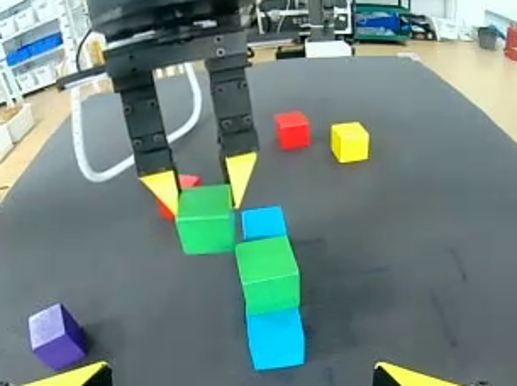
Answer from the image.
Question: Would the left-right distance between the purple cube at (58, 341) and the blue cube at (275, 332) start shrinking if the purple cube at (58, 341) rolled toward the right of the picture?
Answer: yes

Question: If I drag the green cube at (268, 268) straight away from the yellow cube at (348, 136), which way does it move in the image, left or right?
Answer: left

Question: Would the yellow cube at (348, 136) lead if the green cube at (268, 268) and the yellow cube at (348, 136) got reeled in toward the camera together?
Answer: no

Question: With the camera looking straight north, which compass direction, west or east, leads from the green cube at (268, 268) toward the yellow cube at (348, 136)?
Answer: east

